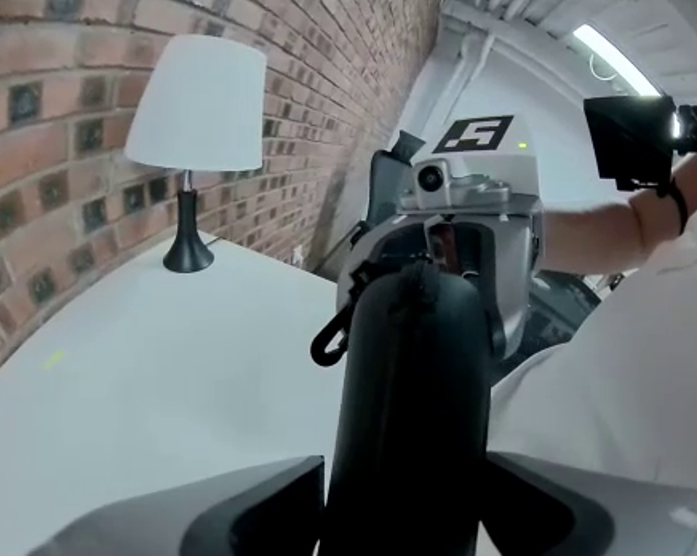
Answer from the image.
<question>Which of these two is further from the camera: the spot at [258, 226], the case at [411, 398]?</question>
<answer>spot at [258, 226]</answer>
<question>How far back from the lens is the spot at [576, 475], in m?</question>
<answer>0.041</answer>
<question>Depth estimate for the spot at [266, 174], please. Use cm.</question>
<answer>79.1</answer>
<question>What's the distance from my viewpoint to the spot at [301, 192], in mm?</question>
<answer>1118</answer>
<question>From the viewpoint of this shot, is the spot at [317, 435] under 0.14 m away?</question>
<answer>nope</answer>
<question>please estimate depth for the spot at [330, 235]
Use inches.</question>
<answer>75.7</answer>
